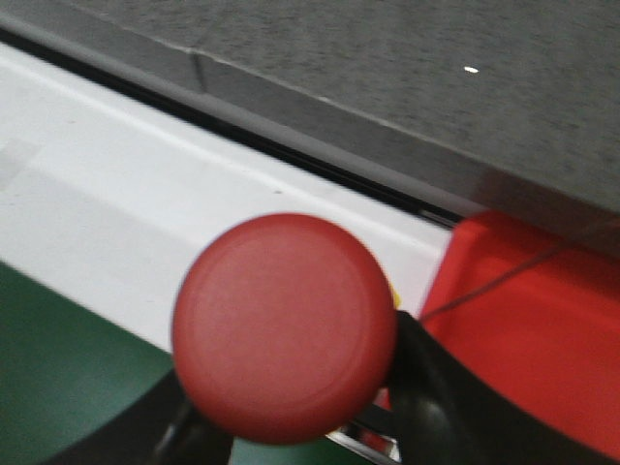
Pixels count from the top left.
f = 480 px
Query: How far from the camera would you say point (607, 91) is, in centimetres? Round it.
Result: 28 cm from the camera.
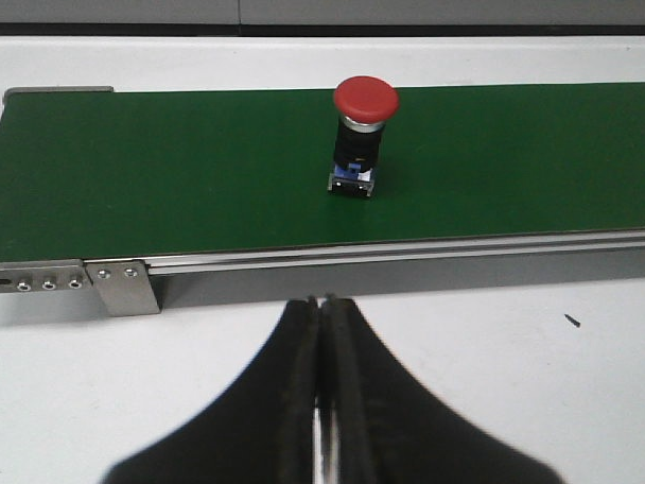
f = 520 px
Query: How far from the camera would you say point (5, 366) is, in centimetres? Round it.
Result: 34 cm from the camera.
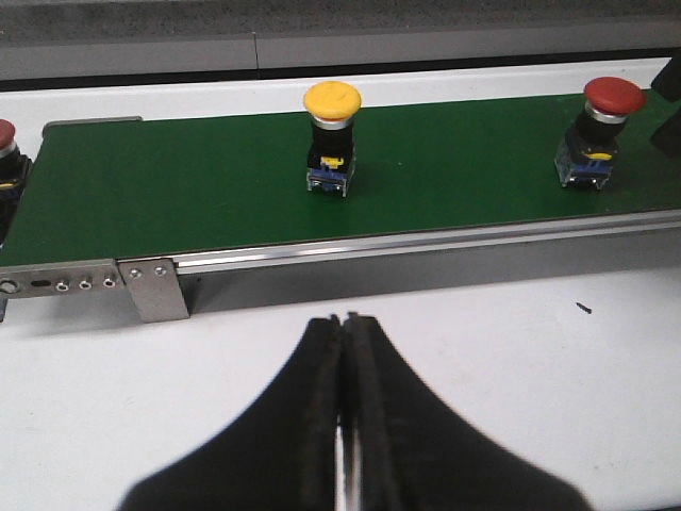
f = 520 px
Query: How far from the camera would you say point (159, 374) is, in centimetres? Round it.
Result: 36 cm from the camera.
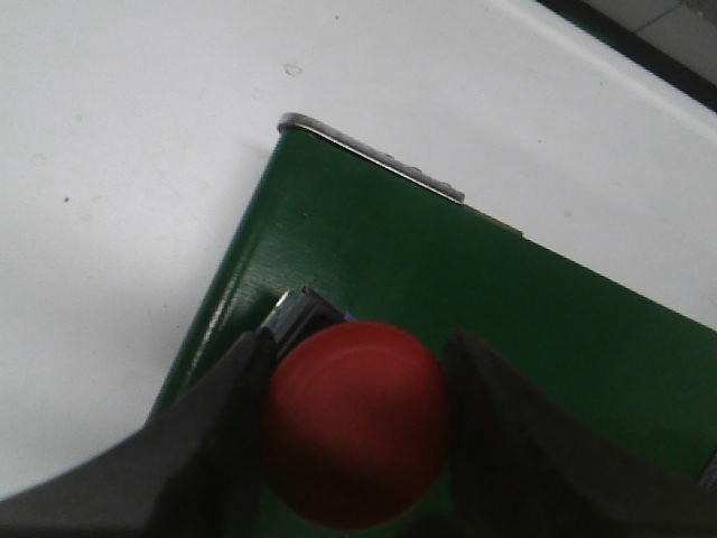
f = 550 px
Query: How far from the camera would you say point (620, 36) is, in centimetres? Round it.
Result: 35 cm from the camera.
